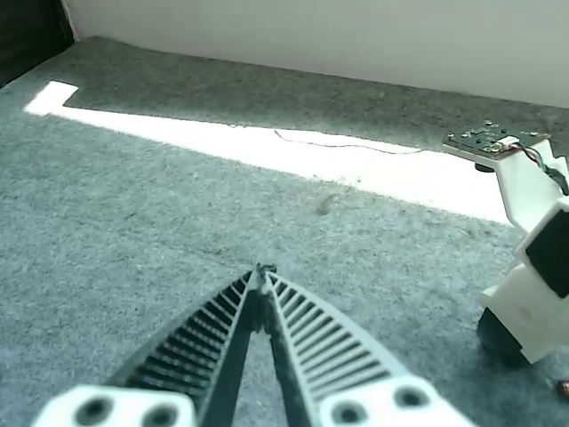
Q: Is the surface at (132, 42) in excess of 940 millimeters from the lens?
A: No.
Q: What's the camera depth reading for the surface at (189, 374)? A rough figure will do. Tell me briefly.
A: The camera is 86 millimeters from the surface at (189, 374).
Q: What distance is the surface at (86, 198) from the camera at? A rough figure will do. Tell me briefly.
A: The surface at (86, 198) sits about 357 millimeters away.
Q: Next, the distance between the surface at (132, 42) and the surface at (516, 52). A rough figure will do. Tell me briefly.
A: Just about 478 millimeters.
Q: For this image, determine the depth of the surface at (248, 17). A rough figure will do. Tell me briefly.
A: 483 millimeters.
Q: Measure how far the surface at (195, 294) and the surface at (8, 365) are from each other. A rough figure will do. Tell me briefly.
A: Around 123 millimeters.
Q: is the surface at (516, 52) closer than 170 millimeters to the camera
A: No.
